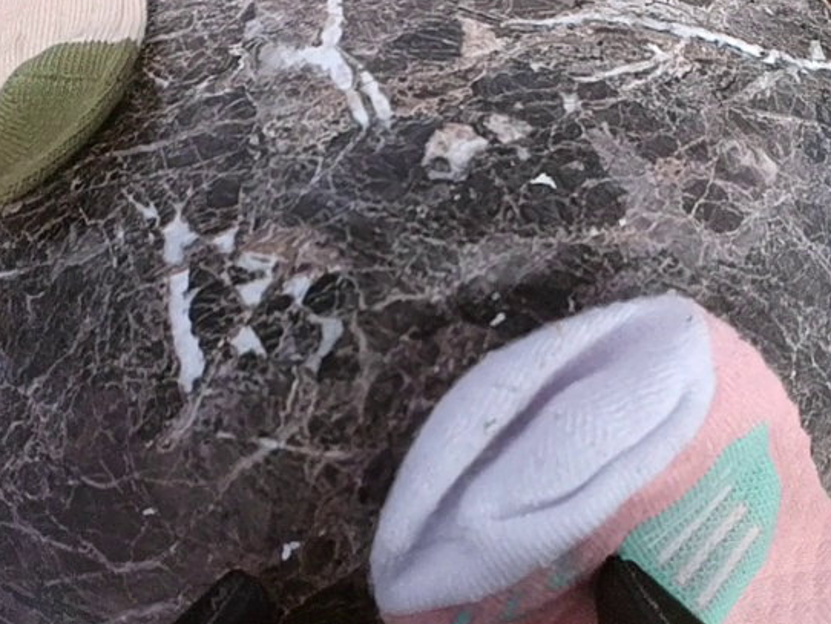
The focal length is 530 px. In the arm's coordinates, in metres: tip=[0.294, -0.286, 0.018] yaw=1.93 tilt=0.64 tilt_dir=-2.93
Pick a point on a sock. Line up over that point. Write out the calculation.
Sock: pixel (629, 430)
Where the gripper would land: (432, 592)
Error right in the image ≈ 0.031 m
Error up in the image ≈ 0.030 m
Image right, in the arm's axes = (cos(yaw), sin(yaw)) = (cos(1.93), sin(1.93)) = (-0.352, 0.936)
Image up, in the arm's axes = (-sin(yaw), cos(yaw)) = (-0.936, -0.352)
Move = error right * image right + error up * image up = 0.031 * (-0.352, 0.936) + 0.030 * (-0.936, -0.352) = (-0.039, 0.018) m
Target = tip + move = (0.294, -0.286) + (-0.039, 0.018) = (0.255, -0.268) m
Distance to move = sqrt((-0.039)^2 + 0.018^2) = 0.043 m
Lined up before moving (within 0.02 m)? 0.043 >= 0.02, so no
